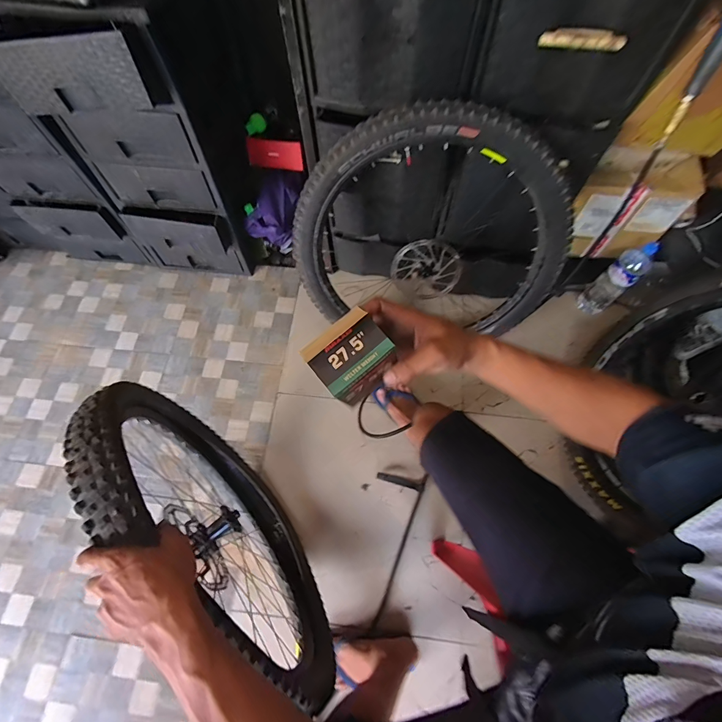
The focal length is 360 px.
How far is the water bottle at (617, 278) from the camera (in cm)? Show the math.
Edges: (582, 311), (658, 242)
Physical size ≈ 33.1 cm
Size in the image = √((658 − 582)² + (311 − 242)²) = 103 px
Distance from the camera = focal length × physical size / size in the image = 360 × 33.1 / 103 = 115.7 cm
